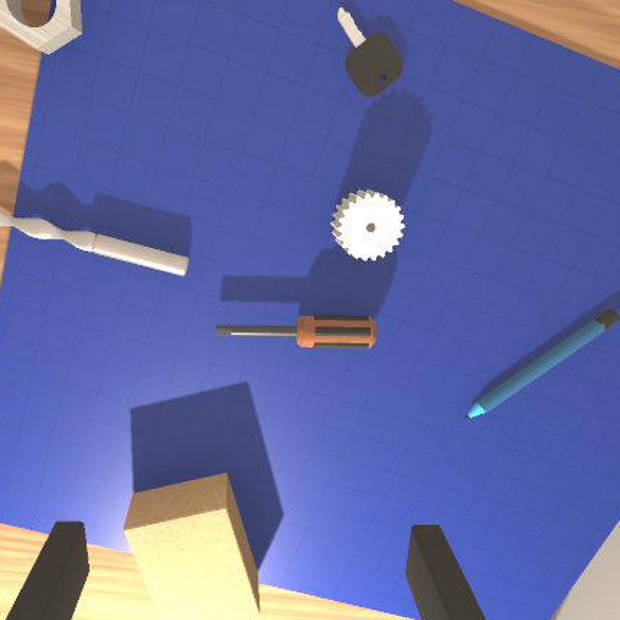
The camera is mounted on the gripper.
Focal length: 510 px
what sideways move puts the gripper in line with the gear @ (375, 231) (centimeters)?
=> 7.4 to the right
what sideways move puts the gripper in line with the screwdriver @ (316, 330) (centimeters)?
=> 4.2 to the right
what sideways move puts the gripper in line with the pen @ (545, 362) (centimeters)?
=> 20.0 to the right
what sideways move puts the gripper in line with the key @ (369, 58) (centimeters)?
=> 6.7 to the right
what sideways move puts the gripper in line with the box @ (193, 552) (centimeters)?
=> 3.9 to the left
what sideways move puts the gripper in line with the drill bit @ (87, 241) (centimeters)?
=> 9.8 to the left
